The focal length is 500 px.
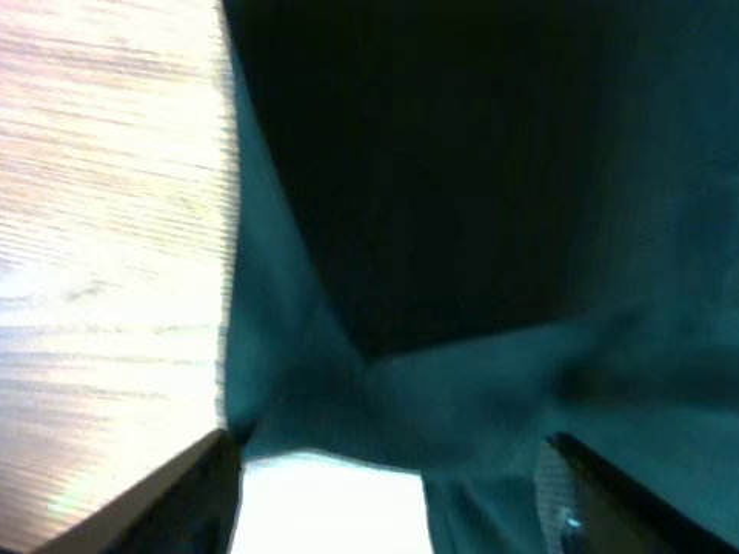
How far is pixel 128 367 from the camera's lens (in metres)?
0.23

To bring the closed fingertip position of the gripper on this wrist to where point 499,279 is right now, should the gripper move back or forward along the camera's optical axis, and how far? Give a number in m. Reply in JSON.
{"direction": "forward", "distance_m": 0.071}

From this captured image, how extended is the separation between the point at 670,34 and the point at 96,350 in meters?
0.25

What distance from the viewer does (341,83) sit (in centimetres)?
15.4

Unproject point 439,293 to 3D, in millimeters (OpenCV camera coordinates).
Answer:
(24, 6, 173)

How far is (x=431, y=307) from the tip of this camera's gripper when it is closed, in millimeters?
86

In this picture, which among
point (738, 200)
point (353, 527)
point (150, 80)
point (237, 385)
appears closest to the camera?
point (738, 200)

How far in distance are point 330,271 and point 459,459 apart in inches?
3.64

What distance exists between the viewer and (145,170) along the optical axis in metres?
0.19

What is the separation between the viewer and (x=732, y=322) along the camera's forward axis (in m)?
0.15

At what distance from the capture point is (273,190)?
17.4 cm

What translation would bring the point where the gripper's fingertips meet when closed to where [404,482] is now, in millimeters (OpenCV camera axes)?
(12, 54, 120)

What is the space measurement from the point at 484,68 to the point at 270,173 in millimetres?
77

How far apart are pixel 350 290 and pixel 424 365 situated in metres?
0.04

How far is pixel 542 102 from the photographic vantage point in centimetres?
14.1

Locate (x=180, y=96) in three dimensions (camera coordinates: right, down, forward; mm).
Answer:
(-64, -62, 172)

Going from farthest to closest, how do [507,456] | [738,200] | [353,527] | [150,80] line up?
[353,527], [507,456], [150,80], [738,200]

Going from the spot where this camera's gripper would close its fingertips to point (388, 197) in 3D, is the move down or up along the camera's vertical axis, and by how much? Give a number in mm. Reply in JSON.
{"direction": "up", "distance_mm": 60}

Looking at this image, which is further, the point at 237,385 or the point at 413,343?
the point at 237,385

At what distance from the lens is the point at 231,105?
16.9cm

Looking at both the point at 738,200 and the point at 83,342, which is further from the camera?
the point at 83,342

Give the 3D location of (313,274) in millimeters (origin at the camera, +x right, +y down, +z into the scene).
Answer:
(-20, -1, 183)

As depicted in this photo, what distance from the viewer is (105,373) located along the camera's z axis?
0.23 metres

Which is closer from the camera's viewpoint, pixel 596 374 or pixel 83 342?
pixel 596 374

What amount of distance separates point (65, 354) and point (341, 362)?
13.7cm

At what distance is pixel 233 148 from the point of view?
17.5cm

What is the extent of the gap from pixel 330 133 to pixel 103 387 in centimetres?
16.8
